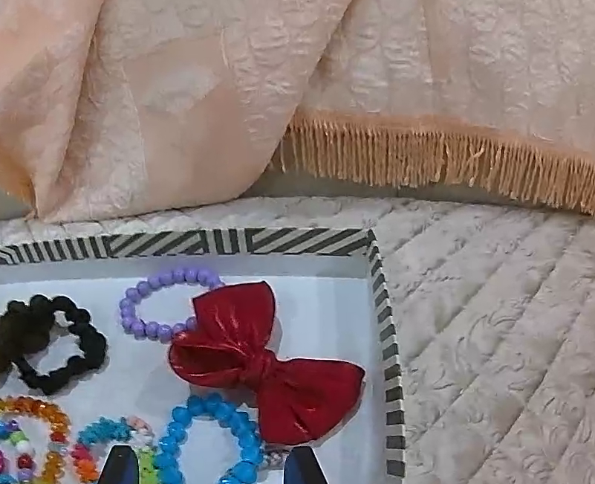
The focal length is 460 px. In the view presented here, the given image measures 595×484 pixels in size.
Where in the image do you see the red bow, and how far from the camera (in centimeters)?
[264, 371], 21.6 centimeters

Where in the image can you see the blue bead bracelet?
[212,460]

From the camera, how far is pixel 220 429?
0.693 feet

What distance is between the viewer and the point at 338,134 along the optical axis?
345mm

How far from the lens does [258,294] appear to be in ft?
0.85

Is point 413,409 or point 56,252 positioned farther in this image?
point 56,252

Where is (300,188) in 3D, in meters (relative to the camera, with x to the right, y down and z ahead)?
(0.003, -0.045, 0.389)

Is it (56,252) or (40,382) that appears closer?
(40,382)

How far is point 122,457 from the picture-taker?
97 millimetres

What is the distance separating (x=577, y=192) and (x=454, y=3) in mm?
195

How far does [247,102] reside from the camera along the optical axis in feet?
1.08

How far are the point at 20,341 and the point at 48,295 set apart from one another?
0.06 metres

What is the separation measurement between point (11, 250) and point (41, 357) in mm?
104

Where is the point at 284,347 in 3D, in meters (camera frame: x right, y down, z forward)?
(-0.007, 0.059, 0.255)

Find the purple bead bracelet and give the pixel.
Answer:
(167, 304)

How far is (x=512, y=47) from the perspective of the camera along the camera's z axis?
1.004 feet

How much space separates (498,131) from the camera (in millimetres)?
338

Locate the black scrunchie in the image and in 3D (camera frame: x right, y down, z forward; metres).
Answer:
(59, 341), at (-0.154, 0.061, 0.264)

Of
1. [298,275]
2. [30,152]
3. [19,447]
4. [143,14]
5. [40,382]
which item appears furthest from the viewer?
[30,152]

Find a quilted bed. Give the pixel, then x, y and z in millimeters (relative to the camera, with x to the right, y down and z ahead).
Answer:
(572,412), at (159, 82, 212)

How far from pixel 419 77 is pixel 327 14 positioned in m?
0.08

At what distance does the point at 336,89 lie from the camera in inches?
12.93
